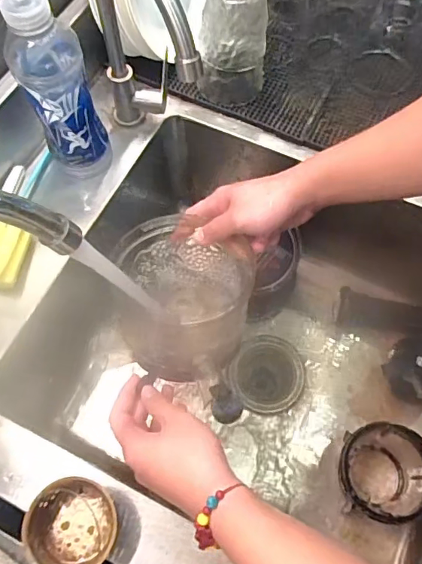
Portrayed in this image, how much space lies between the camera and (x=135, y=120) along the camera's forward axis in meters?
0.621

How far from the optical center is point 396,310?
74.4 cm

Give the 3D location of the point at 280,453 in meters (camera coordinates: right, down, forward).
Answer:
(0.094, 0.229, 0.678)

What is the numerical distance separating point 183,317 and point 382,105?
1.243 feet

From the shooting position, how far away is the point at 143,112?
0.616m

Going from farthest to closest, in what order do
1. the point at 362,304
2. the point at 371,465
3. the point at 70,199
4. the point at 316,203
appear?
the point at 362,304 → the point at 371,465 → the point at 70,199 → the point at 316,203

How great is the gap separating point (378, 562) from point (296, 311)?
33.2 centimetres

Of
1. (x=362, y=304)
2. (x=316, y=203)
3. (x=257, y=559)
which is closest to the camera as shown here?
(x=257, y=559)

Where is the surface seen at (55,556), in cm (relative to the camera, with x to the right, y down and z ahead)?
(-13.4, 23.4, 44.1)

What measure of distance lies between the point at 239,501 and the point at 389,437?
343mm

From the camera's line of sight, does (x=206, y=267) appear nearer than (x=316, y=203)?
No

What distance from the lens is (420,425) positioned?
2.281ft

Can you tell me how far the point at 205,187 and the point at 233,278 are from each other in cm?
28.6

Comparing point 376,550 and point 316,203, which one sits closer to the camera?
point 316,203

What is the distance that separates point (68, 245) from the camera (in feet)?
1.053

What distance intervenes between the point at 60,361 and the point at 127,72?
15.86 inches

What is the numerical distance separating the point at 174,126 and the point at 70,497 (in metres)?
0.448

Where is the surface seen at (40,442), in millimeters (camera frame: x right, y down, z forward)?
(-160, 150, 478)

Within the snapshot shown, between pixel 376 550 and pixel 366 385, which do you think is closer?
pixel 376 550

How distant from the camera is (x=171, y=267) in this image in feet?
1.762

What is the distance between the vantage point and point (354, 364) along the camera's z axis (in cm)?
73.0

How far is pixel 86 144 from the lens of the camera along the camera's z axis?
0.548 metres

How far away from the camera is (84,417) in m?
0.687
